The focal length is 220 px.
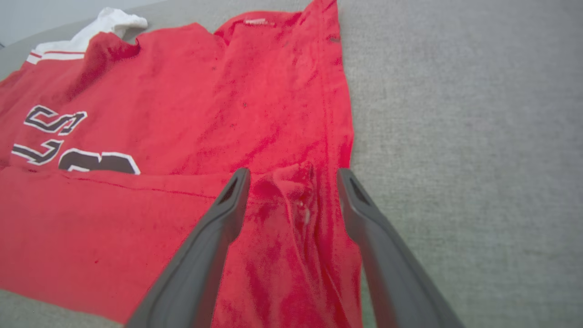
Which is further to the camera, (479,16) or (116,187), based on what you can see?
(479,16)

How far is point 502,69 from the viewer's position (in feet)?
0.47

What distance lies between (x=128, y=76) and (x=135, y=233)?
0.16m

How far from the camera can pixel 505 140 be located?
0.12 meters

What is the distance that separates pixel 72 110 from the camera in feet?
0.65

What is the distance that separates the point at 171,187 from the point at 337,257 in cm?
10.2

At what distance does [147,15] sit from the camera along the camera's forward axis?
0.30 meters

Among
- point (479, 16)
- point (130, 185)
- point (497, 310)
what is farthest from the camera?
point (479, 16)

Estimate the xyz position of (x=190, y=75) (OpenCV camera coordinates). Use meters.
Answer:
(-0.087, -0.074, 0.192)

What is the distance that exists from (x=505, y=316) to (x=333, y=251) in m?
0.08

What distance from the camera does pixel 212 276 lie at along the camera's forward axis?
66 mm

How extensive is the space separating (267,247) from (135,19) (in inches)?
12.96

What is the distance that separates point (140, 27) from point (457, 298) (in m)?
0.39

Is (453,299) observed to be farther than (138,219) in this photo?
No

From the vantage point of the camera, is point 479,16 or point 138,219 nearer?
point 138,219

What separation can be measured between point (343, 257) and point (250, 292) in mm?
46

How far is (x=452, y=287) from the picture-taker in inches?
3.71

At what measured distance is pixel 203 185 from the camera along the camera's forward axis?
13.0 cm

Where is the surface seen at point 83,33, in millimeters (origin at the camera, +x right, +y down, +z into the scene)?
(-295, -180, 301)

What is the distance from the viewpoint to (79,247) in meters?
0.13

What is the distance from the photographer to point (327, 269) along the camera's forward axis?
10.2cm

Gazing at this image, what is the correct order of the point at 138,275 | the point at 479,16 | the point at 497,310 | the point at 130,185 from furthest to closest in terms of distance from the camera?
1. the point at 479,16
2. the point at 130,185
3. the point at 138,275
4. the point at 497,310

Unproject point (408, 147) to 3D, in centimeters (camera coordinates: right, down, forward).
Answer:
(6.7, -0.7, 12.5)
